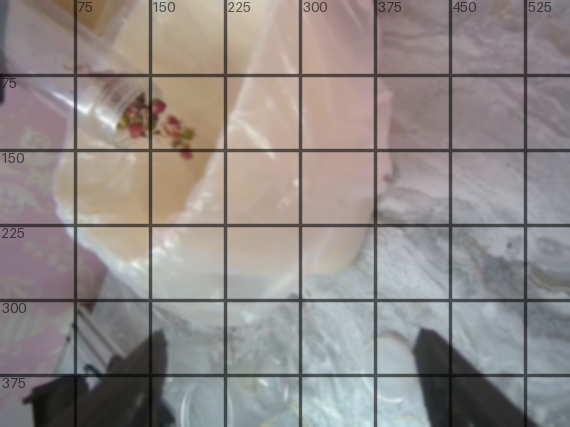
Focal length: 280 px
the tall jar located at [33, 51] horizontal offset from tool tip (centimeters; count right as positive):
-18
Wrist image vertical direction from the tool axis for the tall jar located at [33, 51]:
up
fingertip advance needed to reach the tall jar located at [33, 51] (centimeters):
14
